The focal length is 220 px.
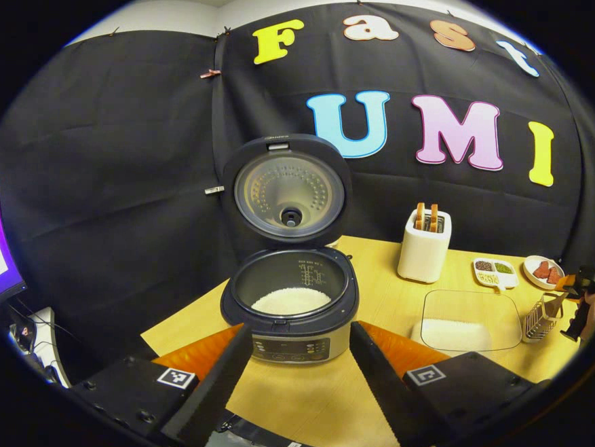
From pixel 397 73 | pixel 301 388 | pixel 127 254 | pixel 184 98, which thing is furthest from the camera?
pixel 184 98

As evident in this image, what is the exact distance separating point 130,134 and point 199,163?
0.394m

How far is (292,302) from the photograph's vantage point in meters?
0.433

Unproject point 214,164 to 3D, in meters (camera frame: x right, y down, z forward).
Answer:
(-0.421, -0.343, 1.012)

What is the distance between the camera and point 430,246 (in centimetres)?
46.5

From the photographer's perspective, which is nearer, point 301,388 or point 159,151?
point 301,388

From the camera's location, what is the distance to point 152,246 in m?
0.768

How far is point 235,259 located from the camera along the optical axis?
46.47 inches

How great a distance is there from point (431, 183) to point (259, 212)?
63.3cm

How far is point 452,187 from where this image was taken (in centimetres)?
63.8

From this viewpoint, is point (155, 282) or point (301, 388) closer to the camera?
point (301, 388)

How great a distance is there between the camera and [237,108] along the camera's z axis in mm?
921

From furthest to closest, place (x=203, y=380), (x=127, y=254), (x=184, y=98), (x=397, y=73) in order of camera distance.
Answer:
(x=184, y=98), (x=127, y=254), (x=397, y=73), (x=203, y=380)

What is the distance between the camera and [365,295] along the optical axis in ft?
1.695

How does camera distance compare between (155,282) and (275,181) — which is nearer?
(275,181)

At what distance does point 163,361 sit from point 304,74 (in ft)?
3.466

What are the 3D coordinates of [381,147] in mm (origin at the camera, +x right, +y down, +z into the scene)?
(312, -324, 722)

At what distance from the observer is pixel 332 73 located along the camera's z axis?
0.683 metres

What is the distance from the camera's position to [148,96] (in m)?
0.618

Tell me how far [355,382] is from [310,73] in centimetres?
113.4

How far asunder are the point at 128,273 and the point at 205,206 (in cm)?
51.7

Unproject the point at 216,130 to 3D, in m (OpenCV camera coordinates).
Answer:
(-0.415, -0.541, 0.969)

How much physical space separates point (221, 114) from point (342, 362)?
1.213 m
